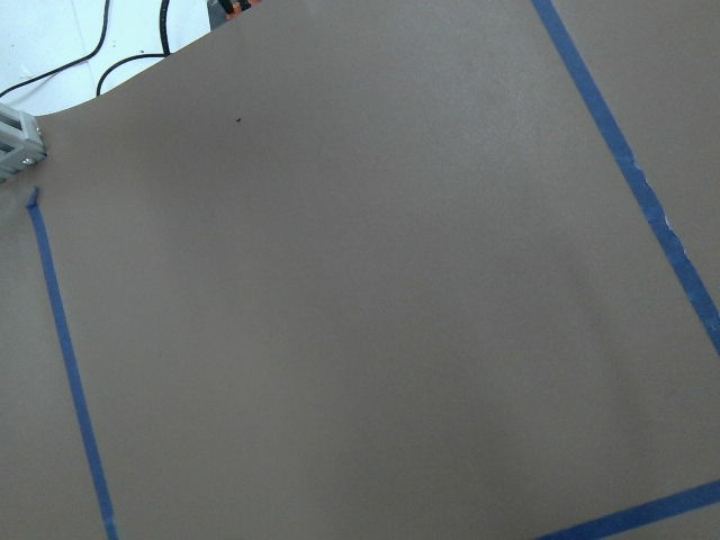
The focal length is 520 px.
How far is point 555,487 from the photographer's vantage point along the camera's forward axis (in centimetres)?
28.6

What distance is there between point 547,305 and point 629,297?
0.044 meters

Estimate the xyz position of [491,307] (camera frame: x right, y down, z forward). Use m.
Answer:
(0.077, 0.023, 0.309)

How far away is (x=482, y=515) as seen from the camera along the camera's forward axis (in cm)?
29.3

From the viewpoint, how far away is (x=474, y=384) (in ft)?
1.002

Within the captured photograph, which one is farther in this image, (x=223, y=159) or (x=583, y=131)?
(x=223, y=159)

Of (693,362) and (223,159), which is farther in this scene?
(223,159)

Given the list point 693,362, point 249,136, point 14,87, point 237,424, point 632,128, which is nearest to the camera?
point 693,362

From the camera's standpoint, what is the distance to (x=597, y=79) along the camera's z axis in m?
0.312

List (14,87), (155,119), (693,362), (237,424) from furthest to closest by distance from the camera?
(14,87)
(155,119)
(237,424)
(693,362)

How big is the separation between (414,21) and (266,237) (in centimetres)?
17.7

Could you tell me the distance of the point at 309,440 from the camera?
1.075 ft

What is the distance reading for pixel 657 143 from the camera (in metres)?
0.298

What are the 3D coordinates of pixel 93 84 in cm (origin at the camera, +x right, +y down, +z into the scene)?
(-28.6, -19.6, 55.5)

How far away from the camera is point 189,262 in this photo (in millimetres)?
371

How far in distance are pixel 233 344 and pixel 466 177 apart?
0.619 feet

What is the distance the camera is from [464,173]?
0.326 m

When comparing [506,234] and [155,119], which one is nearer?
[506,234]

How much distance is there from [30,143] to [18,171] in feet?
0.123

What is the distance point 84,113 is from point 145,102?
0.184 ft

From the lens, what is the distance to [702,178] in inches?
11.36

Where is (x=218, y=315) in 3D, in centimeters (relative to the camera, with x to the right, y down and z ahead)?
(-9.8, 3.3, 35.8)

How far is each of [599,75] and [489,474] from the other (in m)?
0.244
